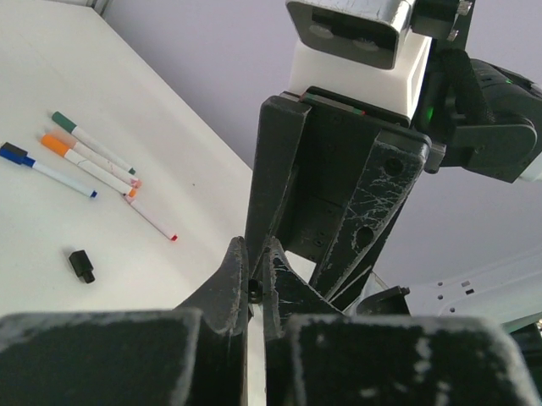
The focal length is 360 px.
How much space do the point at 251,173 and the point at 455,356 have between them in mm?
683

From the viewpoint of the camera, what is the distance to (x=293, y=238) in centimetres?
21.0

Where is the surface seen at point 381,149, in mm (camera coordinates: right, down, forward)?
(45, -22, 149)

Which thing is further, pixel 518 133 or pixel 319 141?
pixel 518 133

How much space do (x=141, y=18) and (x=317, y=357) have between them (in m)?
0.851

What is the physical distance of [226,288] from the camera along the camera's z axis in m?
0.092

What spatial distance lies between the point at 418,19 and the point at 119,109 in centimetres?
53.1

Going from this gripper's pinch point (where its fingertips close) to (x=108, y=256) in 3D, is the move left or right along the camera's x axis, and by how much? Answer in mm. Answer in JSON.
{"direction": "left", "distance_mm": 169}

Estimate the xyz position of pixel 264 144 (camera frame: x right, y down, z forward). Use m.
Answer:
(-0.003, -0.027, 0.164)

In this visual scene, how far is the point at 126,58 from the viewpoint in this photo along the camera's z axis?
67.4cm

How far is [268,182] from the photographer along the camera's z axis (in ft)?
0.554

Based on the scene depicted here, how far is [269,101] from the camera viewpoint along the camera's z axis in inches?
6.31

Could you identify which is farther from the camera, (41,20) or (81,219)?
(41,20)

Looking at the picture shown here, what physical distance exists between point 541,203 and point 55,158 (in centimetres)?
74.7

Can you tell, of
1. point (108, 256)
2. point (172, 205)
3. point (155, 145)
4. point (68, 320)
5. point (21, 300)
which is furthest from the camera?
point (155, 145)

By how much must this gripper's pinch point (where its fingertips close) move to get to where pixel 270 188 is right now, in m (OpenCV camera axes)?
(0.005, -0.025, 0.020)

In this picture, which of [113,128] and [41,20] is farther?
[41,20]

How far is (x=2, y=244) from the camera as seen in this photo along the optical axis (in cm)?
31.9

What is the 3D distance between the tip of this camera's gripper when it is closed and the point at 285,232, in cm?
4.7

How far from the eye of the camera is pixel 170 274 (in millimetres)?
423

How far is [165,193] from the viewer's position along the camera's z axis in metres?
0.507

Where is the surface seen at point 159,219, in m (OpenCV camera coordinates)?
(-0.144, 0.021, 0.467)

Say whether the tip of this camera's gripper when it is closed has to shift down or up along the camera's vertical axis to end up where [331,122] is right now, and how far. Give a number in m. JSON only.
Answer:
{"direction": "up", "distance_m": 0.054}

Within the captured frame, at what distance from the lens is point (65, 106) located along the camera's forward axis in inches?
19.06

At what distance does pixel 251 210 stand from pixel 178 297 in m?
0.277

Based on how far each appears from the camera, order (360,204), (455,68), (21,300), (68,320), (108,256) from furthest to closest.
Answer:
(108,256)
(21,300)
(455,68)
(360,204)
(68,320)

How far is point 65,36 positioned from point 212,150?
0.999 ft
